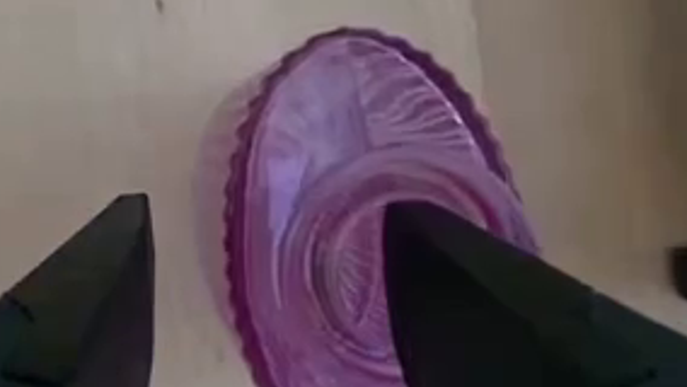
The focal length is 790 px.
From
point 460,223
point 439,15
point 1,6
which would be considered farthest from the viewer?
point 439,15

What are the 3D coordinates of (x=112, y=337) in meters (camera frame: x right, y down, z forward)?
(-0.021, 0.013, 0.071)

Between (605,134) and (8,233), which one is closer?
(8,233)

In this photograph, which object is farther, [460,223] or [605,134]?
[605,134]

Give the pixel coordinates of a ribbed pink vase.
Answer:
[359, 260]

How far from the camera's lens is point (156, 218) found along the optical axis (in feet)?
0.557

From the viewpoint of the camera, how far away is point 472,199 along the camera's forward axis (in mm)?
157

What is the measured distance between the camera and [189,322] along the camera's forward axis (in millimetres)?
173

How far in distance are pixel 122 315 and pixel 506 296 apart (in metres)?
0.036

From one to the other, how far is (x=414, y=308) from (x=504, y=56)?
0.336 ft

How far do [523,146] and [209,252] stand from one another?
7.5 centimetres

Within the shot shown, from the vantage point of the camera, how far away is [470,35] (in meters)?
0.186

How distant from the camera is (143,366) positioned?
90 millimetres

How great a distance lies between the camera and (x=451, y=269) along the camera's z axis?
0.294 ft

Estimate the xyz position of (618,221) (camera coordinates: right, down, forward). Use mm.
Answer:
(61, 6, 196)

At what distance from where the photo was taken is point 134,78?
0.550 feet

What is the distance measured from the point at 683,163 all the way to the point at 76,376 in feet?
0.561

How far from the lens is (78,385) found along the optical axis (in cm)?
6.0
